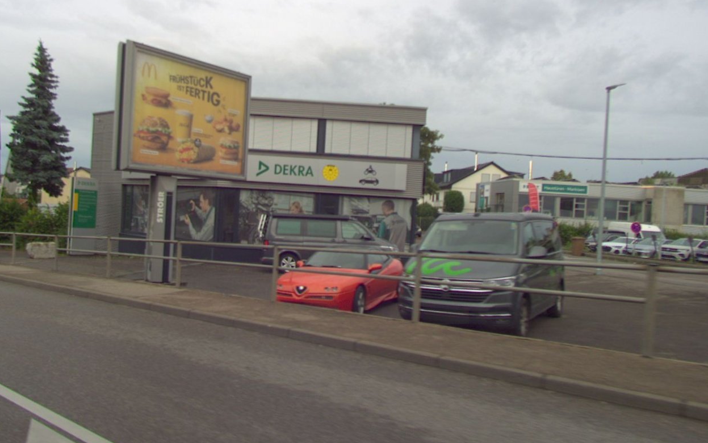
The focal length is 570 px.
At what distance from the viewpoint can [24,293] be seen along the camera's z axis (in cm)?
1028

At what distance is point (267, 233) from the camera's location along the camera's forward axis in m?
18.9

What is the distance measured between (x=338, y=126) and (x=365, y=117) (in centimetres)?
112

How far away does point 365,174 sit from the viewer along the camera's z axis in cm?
2227

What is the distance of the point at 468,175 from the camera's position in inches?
3188

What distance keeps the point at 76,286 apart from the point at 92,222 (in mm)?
17030

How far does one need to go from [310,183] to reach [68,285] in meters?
12.1

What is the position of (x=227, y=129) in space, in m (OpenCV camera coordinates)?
(-3.30, -2.33, 14.45)

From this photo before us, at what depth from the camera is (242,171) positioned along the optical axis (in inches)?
590

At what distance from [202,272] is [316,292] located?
9.64 m

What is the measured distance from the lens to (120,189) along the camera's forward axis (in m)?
25.8

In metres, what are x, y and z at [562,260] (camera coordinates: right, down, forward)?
(2.22, 0.41, 6.50)

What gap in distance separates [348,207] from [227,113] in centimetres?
895

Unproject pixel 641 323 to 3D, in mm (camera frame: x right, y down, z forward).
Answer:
(5221, 1805, 11258)

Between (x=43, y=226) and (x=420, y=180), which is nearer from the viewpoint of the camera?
(x=420, y=180)

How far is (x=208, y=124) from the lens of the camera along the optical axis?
13907mm

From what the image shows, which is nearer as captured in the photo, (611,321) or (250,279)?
(611,321)

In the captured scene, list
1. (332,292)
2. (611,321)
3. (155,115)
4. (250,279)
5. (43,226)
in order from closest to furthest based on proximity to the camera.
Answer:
(332,292) → (611,321) → (155,115) → (250,279) → (43,226)

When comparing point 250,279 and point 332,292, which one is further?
point 250,279

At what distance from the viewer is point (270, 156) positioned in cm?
2186

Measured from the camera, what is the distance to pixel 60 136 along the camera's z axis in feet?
103

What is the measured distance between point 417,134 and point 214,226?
28.7 feet

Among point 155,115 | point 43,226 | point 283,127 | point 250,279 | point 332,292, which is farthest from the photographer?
point 43,226
